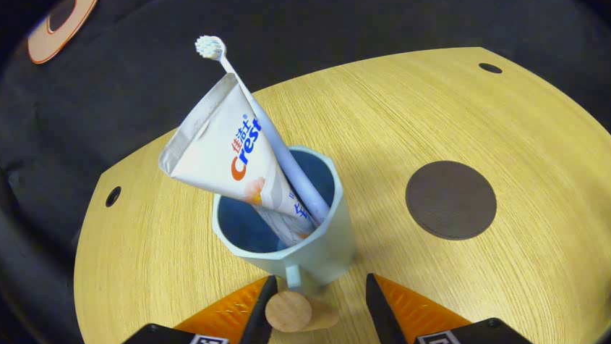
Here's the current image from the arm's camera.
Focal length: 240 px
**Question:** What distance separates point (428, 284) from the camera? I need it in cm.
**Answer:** about 15.3 cm

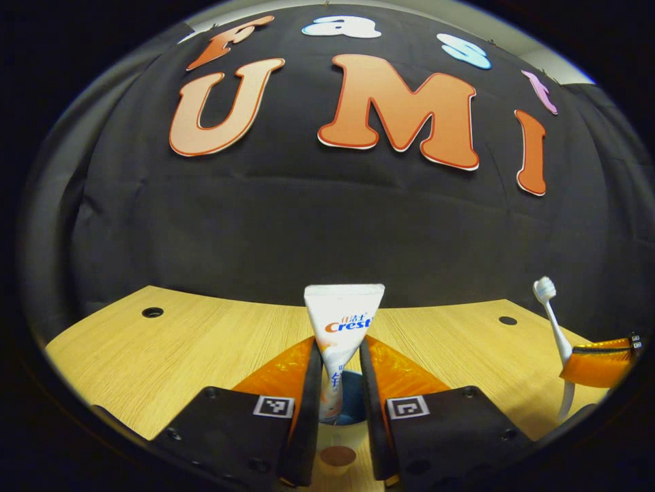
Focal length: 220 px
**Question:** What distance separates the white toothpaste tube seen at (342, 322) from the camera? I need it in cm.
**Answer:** about 11.6 cm

